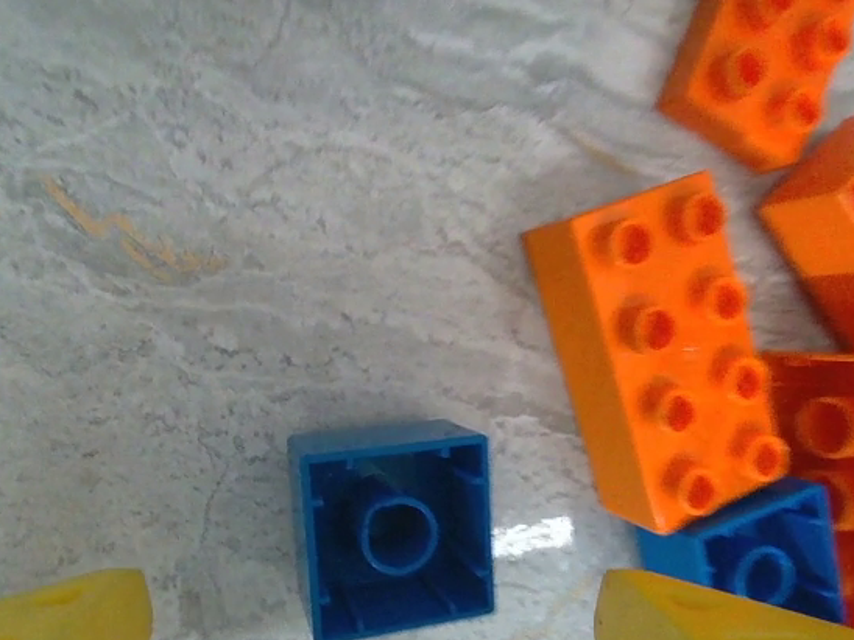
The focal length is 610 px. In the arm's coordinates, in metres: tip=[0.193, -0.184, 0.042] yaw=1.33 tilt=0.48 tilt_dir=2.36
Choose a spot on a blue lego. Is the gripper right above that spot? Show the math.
Blue lego: at (416, 545)
Where the gripper would land: (342, 557)
Gap right in the picture: about 0.012 m
Gap up in the picture: about 0.004 m
Picture right, in the arm's axes = (cos(yaw), sin(yaw)) = (cos(1.33), sin(1.33)) = (0.238, 0.971)
Picture up, in the arm's axes = (-sin(yaw), cos(yaw)) = (-0.971, 0.238)
Move = gap right * picture right + gap up * picture up = 0.012 * (0.238, 0.971) + 0.004 * (-0.971, 0.238) = (-0.001, 0.013) m
Goal = tip + move = (0.193, -0.184) + (-0.001, 0.013) = (0.192, -0.171) m
Distance to move = sqrt((-0.001)^2 + 0.013^2) = 0.013 m
Lined up (within 0.02 m)? 0.013 < 0.02, so yes
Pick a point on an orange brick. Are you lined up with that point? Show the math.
Orange brick: at (642, 291)
Where the gripper would land: (342, 557)
Gap right in the picture: about 0.054 m
Gap up in the picture: about 0.049 m
Picture right, in the arm's axes = (cos(yaw), sin(yaw)) = (cos(1.33), sin(1.33)) = (0.238, 0.971)
Picture up, in the arm's axes = (-sin(yaw), cos(yaw)) = (-0.971, 0.238)
Move = gap right * picture right + gap up * picture up = 0.054 * (0.238, 0.971) + 0.049 * (-0.971, 0.238) = (-0.035, 0.064) m
Goal = tip + move = (0.193, -0.184) + (-0.035, 0.064) = (0.158, -0.120) m
Distance to move = sqrt((-0.035)^2 + 0.064^2) = 0.073 m
Lined up (within 0.02 m)? 0.073 >= 0.02, so no
